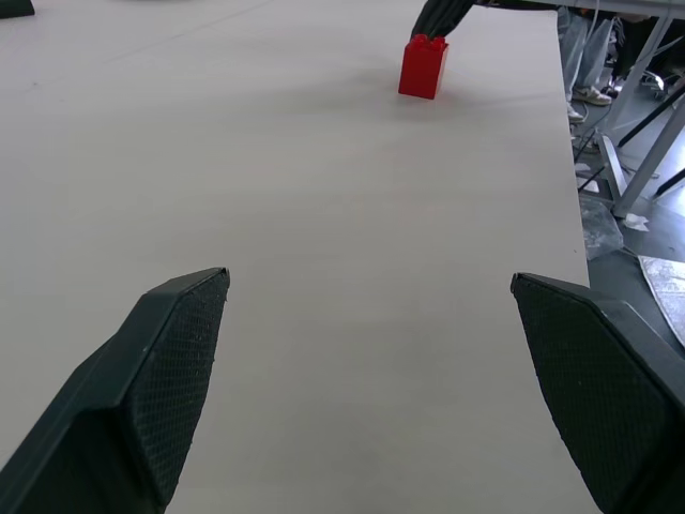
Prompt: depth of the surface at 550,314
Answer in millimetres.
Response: 85 millimetres

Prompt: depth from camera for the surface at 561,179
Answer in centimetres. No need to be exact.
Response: 28 centimetres

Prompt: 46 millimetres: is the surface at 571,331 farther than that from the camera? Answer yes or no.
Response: Yes

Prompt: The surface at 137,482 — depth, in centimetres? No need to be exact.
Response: 6 centimetres

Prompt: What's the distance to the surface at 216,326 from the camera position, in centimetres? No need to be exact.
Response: 9 centimetres

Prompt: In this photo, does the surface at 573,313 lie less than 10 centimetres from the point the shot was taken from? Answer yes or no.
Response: Yes

